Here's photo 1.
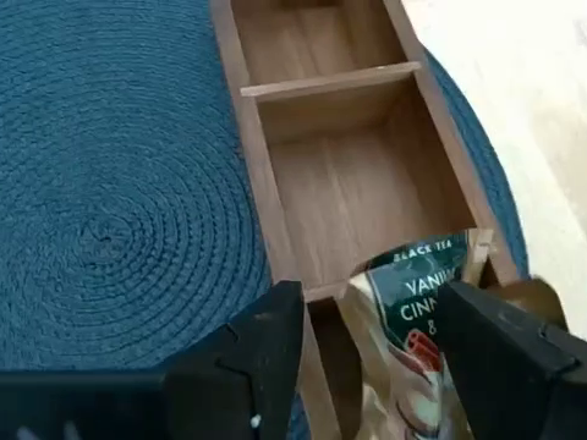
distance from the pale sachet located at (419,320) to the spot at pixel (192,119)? ~5.8 inches
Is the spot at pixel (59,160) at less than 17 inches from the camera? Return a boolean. true
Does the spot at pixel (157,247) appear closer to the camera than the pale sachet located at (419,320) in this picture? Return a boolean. false
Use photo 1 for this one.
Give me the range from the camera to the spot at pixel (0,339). I'd say 6.5 inches.
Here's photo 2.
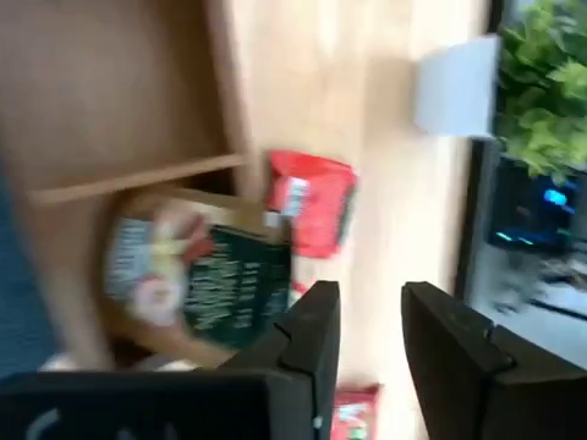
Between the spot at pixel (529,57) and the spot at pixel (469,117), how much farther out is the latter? The spot at pixel (469,117) is 1.6 inches farther back.
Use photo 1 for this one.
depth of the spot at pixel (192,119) 7.9 inches from the camera.
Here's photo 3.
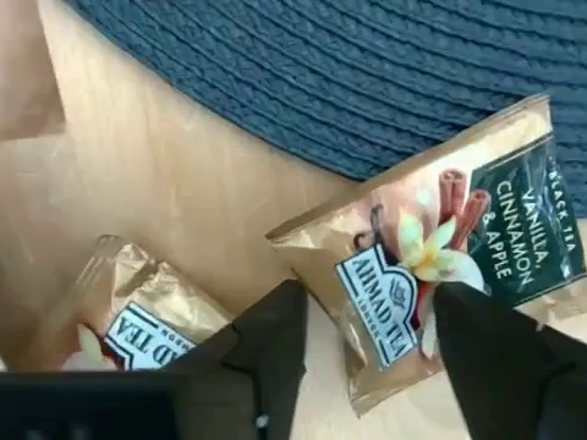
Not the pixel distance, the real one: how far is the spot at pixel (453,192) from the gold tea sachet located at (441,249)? Roughly 0.5 inches in a straight line.
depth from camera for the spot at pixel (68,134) The spot at pixel (68,134) sits about 3.7 inches away.
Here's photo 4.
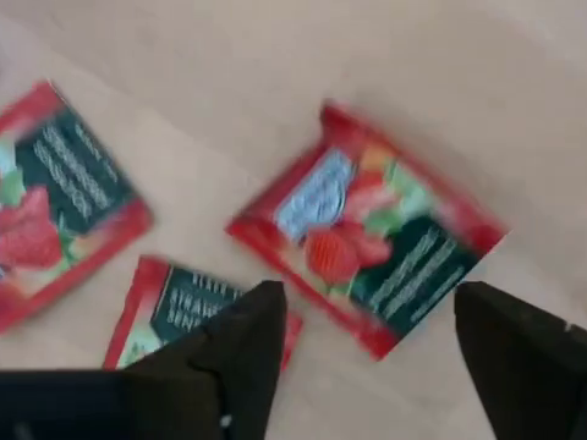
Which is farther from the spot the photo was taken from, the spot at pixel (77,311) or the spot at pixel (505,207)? That's the spot at pixel (77,311).
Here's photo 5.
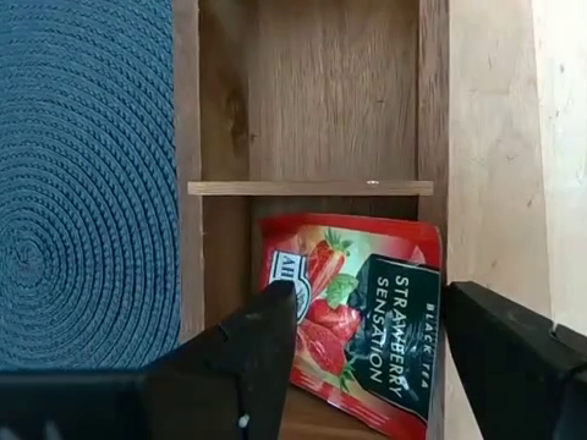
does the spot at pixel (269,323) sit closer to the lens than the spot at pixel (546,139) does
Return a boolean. true
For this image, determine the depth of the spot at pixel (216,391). That's 2.0 inches.
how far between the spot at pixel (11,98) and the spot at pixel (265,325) Around 9.0 inches.
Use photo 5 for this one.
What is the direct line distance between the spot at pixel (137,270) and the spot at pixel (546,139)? Close to 7.7 inches.
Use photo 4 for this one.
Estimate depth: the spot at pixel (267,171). Looks like 6.5 inches.
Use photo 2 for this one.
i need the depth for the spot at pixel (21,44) I'd estimate 6.0 inches.
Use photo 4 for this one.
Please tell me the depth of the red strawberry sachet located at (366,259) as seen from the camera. The camera is 6.1 inches from the red strawberry sachet located at (366,259).
